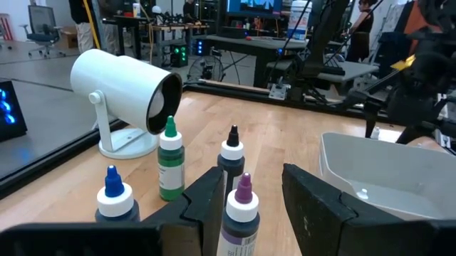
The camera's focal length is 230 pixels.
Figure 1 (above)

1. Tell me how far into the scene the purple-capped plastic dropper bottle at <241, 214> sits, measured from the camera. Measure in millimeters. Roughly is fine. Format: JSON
{"result_mm": 186}
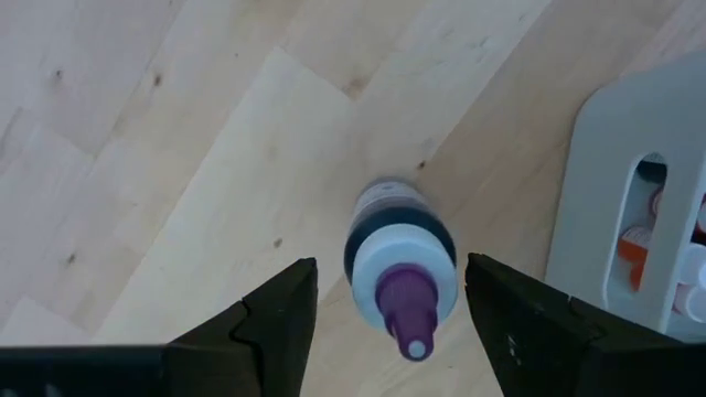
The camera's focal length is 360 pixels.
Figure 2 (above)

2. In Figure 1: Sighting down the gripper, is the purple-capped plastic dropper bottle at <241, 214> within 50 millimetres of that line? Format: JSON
{"result": false}
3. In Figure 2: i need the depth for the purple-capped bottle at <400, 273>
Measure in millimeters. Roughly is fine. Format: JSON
{"result_mm": 93}
